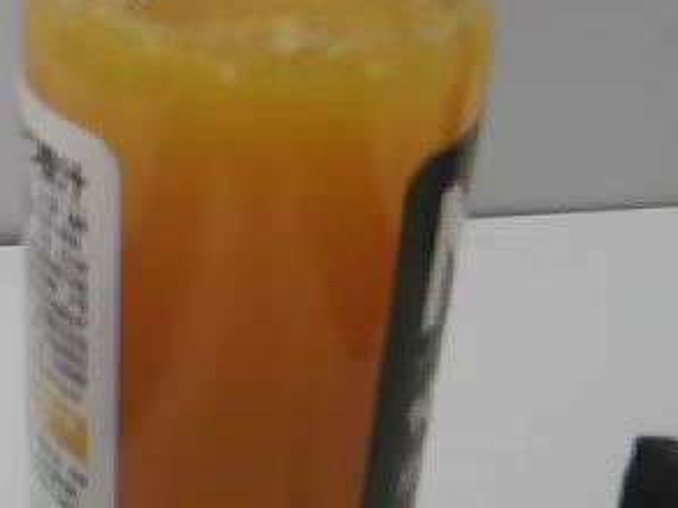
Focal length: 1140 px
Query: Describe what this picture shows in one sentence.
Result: A blurry close-up of a clear bottle of orange liquid with a white label on the left and a dark label on the right, in front of a white surface and a grey background, with a dark object at the lower right edge.
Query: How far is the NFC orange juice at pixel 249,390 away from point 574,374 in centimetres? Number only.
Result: 17.6
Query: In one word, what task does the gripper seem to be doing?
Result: Grasping
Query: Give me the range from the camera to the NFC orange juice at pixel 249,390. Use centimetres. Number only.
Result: 12.0
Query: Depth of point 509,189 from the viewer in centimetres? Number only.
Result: 34.9
